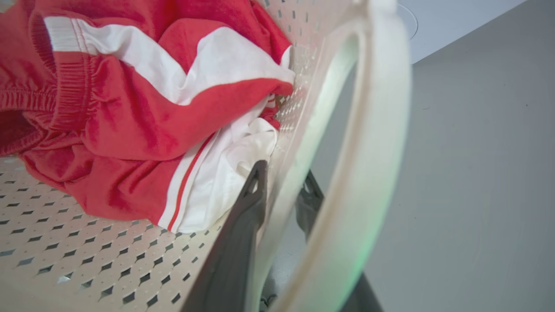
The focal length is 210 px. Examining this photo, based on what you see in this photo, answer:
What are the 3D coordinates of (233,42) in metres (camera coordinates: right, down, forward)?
(-0.034, -0.087, 0.167)

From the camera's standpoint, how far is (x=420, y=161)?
0.461m

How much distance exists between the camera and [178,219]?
0.172 m

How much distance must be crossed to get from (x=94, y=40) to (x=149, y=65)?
40mm

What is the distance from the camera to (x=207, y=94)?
167 millimetres

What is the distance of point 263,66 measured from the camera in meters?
0.174

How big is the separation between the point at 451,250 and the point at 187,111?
56.5cm

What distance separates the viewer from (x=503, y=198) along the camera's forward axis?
1.554ft

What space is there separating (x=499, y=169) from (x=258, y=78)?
0.626 meters

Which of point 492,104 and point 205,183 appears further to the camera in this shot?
point 492,104

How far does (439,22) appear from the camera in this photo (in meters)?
0.333

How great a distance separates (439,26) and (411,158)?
0.826 feet

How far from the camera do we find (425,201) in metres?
0.458

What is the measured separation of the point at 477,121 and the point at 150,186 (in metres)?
0.651

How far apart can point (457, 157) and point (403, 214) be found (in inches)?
7.26

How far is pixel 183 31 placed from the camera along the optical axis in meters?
0.171

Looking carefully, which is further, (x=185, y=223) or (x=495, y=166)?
(x=495, y=166)

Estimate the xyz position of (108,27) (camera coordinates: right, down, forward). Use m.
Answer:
(-0.127, -0.095, 0.156)

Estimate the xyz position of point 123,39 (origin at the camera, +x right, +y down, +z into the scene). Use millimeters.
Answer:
(-116, -87, 158)

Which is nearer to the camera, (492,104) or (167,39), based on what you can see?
(167,39)

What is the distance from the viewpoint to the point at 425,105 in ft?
1.533
